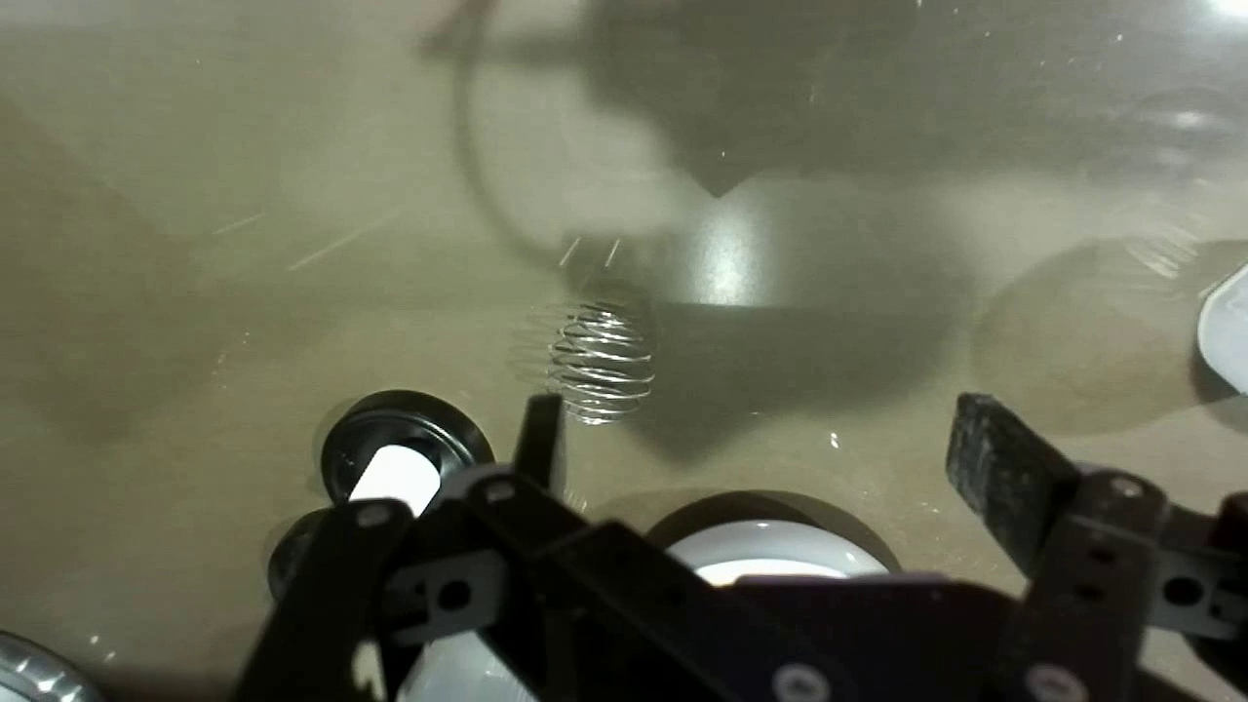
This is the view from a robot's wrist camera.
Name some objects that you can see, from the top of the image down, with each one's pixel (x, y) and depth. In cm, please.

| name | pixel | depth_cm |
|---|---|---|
| metal wire whisk ball | [601, 358] | 36.7 |
| black and white dumbbell | [402, 445] | 36.7 |
| white plastic object | [405, 474] | 35.6 |
| white bowl | [722, 554] | 33.5 |
| white plastic object | [459, 667] | 40.8 |

